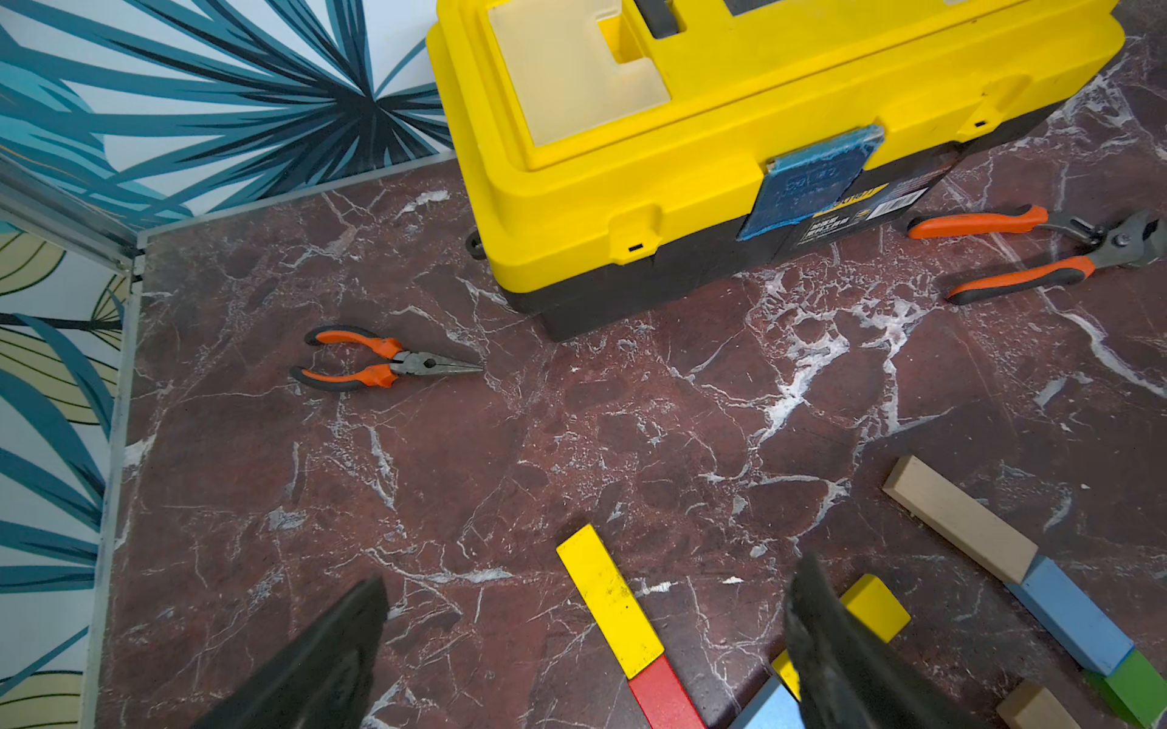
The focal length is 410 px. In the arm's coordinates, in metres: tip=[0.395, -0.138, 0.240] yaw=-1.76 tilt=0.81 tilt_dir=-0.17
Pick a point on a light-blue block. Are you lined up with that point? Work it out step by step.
Light-blue block: pixel (1047, 593)
Where the gripper would land if it went straight down: (590, 543)
Error right in the picture ≈ 0.300 m
Error up in the picture ≈ -0.031 m
Picture right, in the arm's axes = (cos(yaw), sin(yaw)) = (cos(-1.76), sin(-1.76)) = (-0.188, -0.982)
Picture up, in the arm's axes = (-sin(yaw), cos(yaw)) = (0.982, -0.188)
Move = error right × picture right + error up × picture up = 0.300 × (-0.188, -0.982) + (-0.031) × (0.982, -0.188) = (-0.087, -0.289) m
Target = tip + move = (0.395, -0.138) + (-0.087, -0.289) = (0.308, -0.427) m
Length of the move = √((-0.087)² + (-0.289)²) = 0.302 m
Lined up (within 0.02 m)? 0.302 ≥ 0.02, so no
